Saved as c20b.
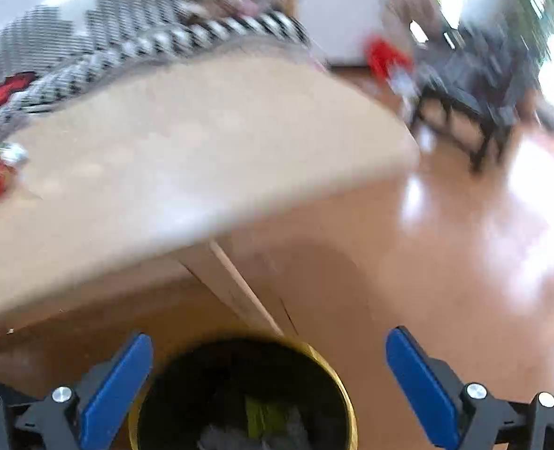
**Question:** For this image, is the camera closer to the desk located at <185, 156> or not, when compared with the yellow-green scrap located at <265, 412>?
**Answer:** Yes

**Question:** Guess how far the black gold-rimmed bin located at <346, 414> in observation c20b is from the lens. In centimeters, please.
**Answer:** 24.7 cm

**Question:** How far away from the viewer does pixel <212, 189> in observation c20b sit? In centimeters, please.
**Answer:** 21.0 cm

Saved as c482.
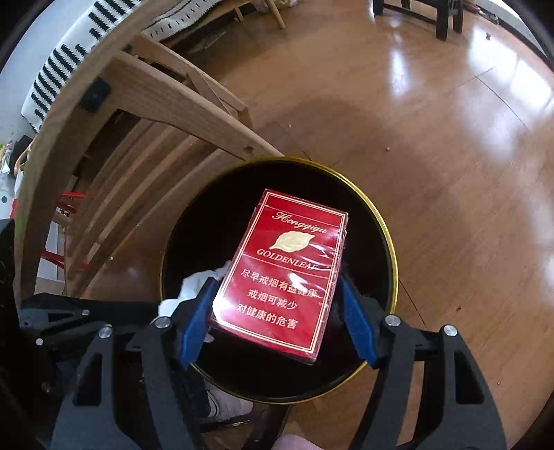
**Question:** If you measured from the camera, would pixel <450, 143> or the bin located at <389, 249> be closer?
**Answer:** The bin located at <389, 249>

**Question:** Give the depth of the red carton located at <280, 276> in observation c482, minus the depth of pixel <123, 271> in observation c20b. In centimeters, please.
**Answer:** -5.7 cm

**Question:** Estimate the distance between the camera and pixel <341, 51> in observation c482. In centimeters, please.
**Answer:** 57.0 cm

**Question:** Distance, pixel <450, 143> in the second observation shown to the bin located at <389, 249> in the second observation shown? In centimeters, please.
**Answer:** 48.7 cm

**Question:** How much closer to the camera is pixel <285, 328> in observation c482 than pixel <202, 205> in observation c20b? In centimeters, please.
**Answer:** 10.4 cm

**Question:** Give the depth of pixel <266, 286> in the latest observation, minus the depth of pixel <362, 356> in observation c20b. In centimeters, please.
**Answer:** -43.5 cm

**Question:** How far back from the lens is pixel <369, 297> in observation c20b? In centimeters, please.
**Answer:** 63.8 cm

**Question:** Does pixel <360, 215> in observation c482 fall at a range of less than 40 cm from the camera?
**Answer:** Yes

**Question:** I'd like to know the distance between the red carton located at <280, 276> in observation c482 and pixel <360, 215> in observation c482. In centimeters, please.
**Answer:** 10.7 cm

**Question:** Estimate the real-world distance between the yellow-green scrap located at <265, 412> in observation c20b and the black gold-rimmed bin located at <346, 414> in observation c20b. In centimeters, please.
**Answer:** 21.0 cm

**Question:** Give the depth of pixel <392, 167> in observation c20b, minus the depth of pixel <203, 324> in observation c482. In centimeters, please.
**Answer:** 14.2 cm

